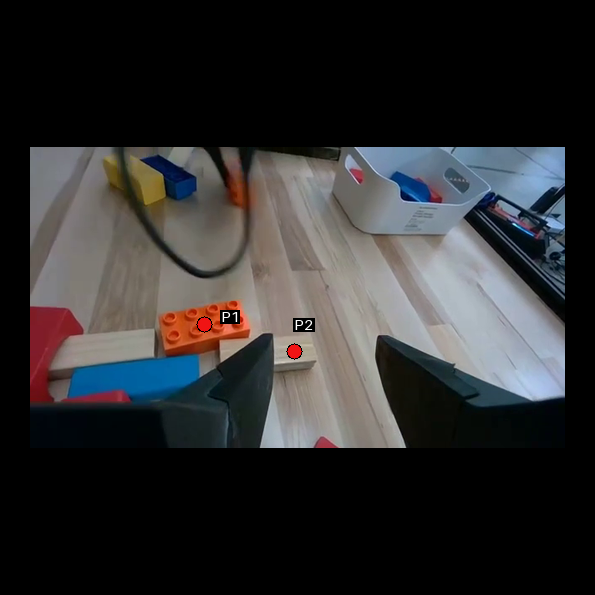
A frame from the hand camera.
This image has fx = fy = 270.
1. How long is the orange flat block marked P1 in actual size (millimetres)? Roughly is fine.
The physical length of the orange flat block marked P1 comes to roughly 63 mm.
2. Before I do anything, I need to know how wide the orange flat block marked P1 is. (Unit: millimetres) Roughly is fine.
To fit around the orange flat block marked P1, the fingers should spread 35 mm.
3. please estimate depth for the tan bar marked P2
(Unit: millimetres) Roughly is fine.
In camera coordinates, the tan bar marked P2 has a depth of 219 mm.
